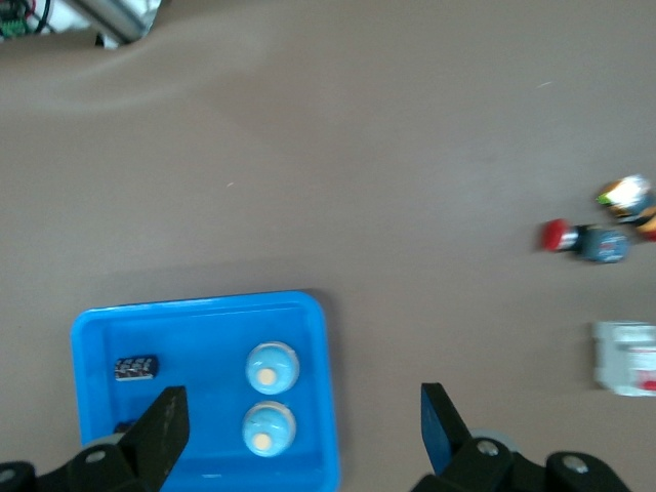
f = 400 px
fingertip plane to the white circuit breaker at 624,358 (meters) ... 0.25
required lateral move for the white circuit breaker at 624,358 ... right
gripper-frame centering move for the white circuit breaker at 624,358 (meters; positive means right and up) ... 0.33, -0.09
